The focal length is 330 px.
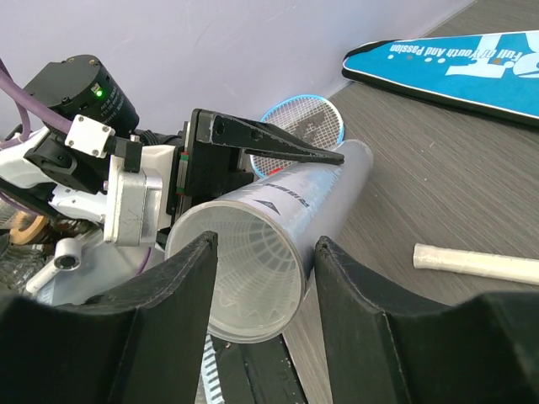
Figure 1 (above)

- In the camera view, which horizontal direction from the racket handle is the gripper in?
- Left.
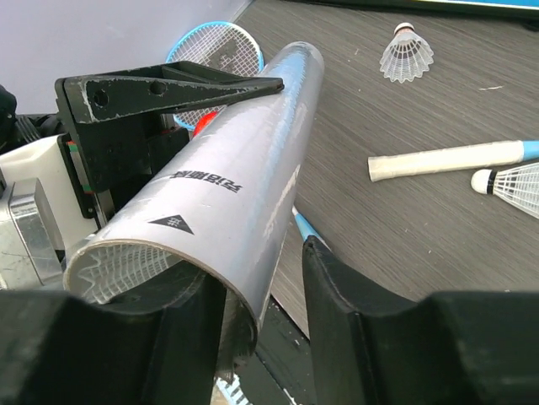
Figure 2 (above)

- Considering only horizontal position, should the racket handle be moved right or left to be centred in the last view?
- Left.
